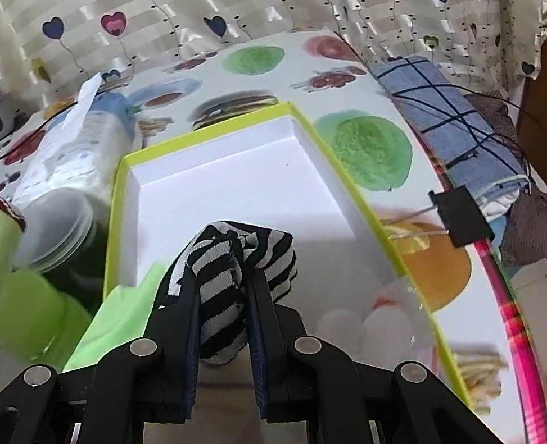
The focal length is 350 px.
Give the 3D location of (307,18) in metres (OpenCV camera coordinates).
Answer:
(0.077, -0.380, 0.573)

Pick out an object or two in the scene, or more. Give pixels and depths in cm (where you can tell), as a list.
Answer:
- green cloth (121, 316)
- blue checked cloth (447, 120): 54.1 cm
- black-and-white striped sock (239, 255): 11.6 cm

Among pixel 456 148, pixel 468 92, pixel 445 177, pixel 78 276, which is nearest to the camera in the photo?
pixel 78 276

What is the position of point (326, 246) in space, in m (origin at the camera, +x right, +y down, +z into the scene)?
(0.033, 0.015, 0.212)

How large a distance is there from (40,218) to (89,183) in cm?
4.3

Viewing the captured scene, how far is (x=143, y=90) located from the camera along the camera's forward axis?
0.437 meters

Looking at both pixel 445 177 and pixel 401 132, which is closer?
pixel 445 177

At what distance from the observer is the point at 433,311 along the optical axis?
0.566ft

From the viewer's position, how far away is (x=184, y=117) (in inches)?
14.22

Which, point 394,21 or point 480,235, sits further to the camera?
point 394,21

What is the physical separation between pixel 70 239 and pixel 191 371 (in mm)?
145

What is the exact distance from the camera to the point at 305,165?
265mm

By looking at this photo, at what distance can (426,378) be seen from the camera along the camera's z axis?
0.229ft

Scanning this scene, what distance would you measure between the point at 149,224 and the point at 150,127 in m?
0.158

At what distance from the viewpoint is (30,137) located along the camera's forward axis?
0.431 m

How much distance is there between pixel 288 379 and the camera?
74mm

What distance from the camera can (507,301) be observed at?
0.163m

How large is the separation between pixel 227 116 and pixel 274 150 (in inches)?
3.55
